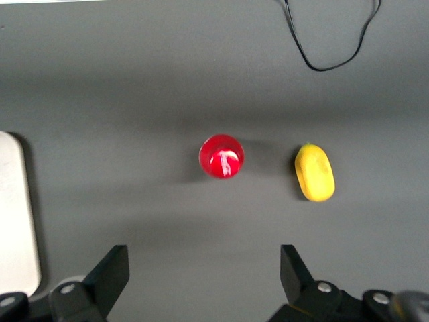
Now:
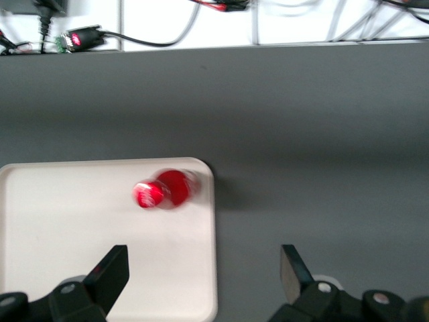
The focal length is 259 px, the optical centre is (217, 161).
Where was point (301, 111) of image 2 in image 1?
[116, 76]
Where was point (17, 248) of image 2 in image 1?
out of view
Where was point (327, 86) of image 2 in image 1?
[142, 48]
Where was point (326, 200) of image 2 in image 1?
[146, 171]
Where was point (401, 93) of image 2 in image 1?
[220, 53]
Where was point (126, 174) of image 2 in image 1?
out of view
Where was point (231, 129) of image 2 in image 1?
[40, 98]
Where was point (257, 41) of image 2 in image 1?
out of view
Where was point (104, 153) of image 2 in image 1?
out of view
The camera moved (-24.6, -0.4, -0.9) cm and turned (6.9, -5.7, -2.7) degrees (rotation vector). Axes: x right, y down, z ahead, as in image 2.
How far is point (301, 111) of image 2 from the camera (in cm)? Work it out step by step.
Same point in image 1: (116, 76)
Lens distortion: small
With the camera's turn undone = (116, 76) rotated by (-6.9, 5.7, 2.7) degrees = (150, 108)
Parallax in x = 150 - 301 = -151 px
Pixels from centre = 150 - 217 = -67 px
Depth = (focal length * move right - pixels from centre * move ahead) / parallax = (259 * (-24.6) - (-67) * (-0.9)) / (-151) = (-6371.4 - 60.3) / (-151) = -6431.7 / (-151) = 42.6 cm
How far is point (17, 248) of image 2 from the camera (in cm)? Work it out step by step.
Same point in image 1: out of view, so can't triangulate
Depth: about 44.2 cm
